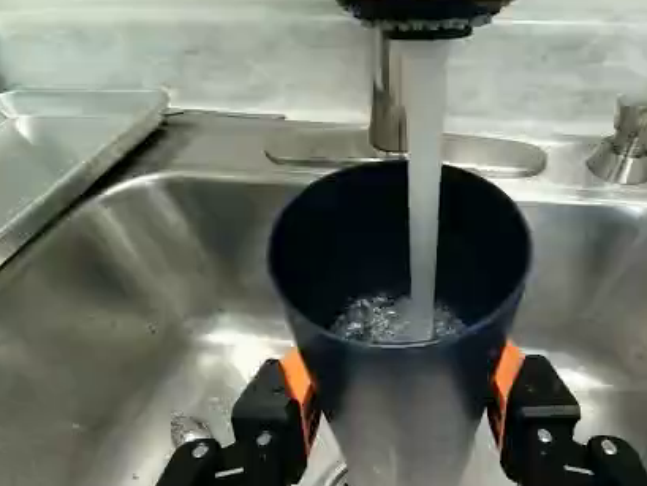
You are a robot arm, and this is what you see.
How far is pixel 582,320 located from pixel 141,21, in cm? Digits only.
53.8
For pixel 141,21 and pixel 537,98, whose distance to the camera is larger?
pixel 141,21
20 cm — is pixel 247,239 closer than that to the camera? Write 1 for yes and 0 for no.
0
